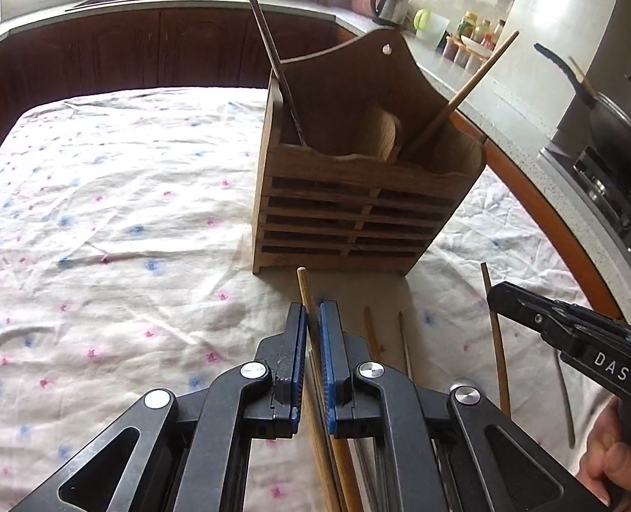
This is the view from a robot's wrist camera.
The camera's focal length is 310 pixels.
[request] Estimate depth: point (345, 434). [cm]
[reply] 6.7 cm
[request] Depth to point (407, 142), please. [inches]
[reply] 9.0 in
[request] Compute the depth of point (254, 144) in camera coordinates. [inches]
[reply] 13.6 in
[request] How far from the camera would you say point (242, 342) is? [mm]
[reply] 205 mm
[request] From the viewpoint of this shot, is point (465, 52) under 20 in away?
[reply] No
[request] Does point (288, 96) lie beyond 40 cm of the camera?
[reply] No
